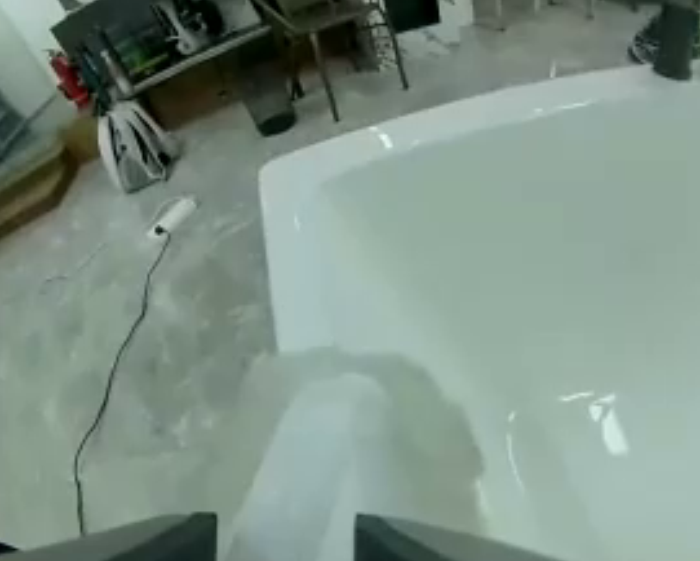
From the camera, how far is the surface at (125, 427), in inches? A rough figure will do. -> 35 in
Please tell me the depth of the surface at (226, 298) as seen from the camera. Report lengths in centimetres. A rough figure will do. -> 112 cm
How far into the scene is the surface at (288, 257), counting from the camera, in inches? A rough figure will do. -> 12 in
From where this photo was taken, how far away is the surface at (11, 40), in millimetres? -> 2925 mm
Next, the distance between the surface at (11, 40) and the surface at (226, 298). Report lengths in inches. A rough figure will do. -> 178 in
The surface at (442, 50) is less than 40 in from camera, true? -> No
